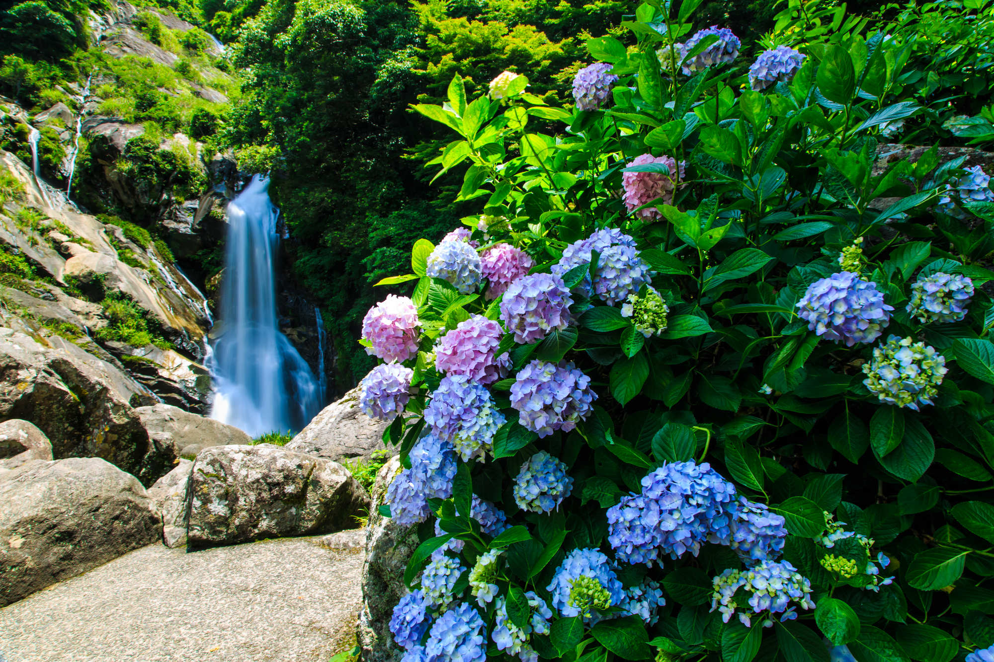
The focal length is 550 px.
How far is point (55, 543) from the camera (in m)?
2.141
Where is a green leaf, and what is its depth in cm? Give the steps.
Location: (623, 637)
Edge pixels: (594, 625), (651, 651)
Apparent span = √((651 − 594)² + (651 − 625)²) = 63 px
True span ≈ 8.7 cm
Depth = focal length × true span ÷ apparent span = 550 × 8.7 ÷ 63 = 76.0 cm
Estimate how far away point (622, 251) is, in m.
0.833
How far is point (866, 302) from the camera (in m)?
0.721
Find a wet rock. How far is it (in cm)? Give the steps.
Location: (268, 495)
Edge pixels: (191, 497), (368, 495)
Apparent span = √((368 − 191)² + (497 − 495)²) = 177 px
True span ≈ 76.0 cm
Depth = focal length × true span ÷ apparent span = 550 × 76.0 ÷ 177 = 236.2 cm
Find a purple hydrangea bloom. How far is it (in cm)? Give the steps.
Location: (671, 513)
Edge pixels: (608, 542), (733, 485)
Apparent span = √((733 − 608)² + (542 − 485)²) = 137 px
True span ≈ 18.5 cm
Depth = focal length × true span ÷ apparent span = 550 × 18.5 ÷ 137 = 74.3 cm
